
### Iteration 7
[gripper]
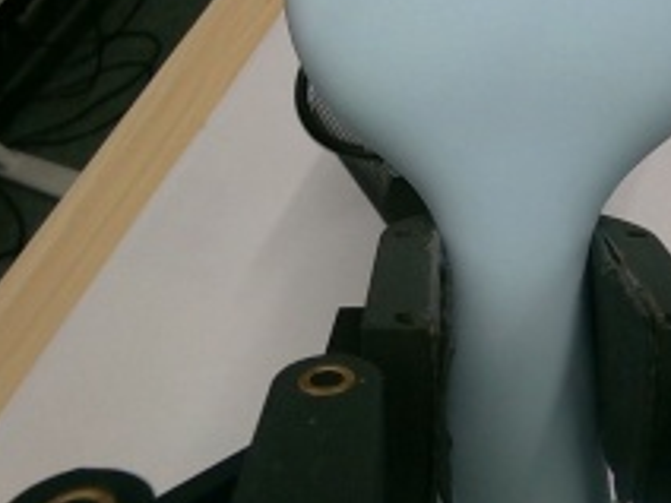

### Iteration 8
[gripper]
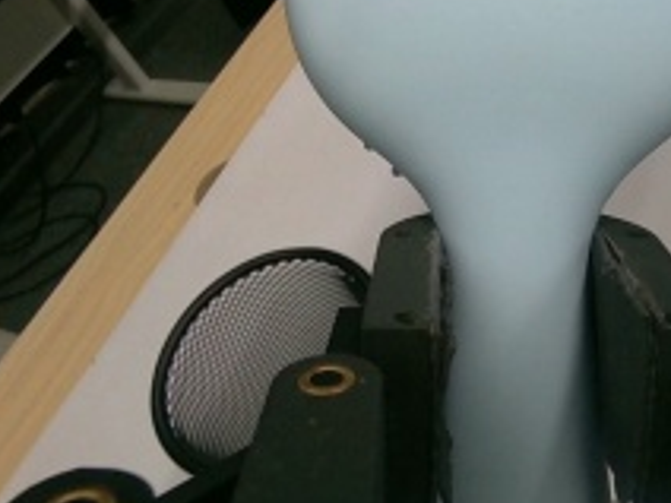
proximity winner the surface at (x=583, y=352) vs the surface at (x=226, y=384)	The surface at (x=583, y=352).
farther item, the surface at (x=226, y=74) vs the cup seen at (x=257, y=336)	The surface at (x=226, y=74).
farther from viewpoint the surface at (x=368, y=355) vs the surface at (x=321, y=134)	The surface at (x=321, y=134).
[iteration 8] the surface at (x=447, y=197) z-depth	0.093 m.
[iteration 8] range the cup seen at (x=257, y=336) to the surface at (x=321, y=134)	0.213 m.
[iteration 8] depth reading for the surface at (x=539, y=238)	0.090 m.
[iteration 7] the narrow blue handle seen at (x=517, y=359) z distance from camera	0.093 m.
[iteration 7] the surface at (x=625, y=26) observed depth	0.081 m.
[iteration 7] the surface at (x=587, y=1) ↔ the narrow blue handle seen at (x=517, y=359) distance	0.048 m.
